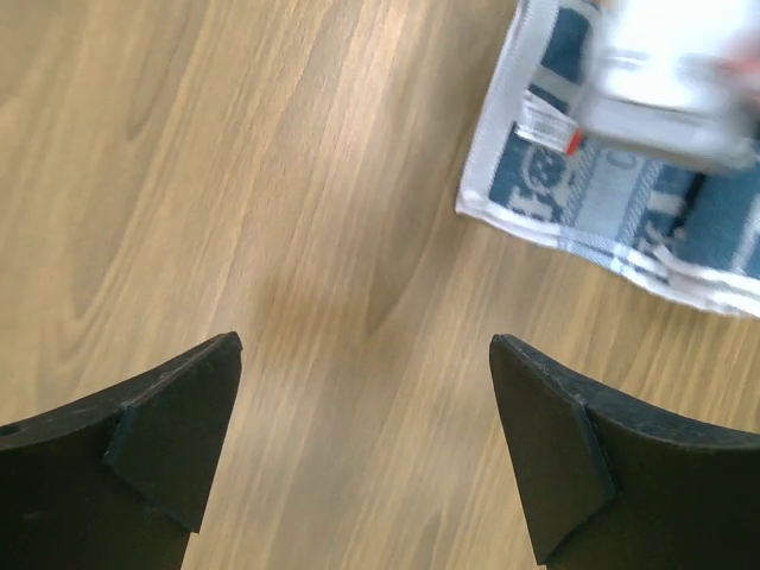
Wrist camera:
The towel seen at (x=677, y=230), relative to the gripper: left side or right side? right
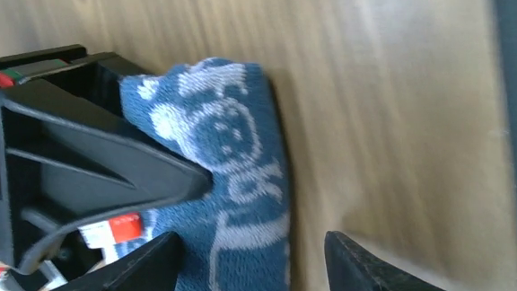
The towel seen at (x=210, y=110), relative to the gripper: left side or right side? left
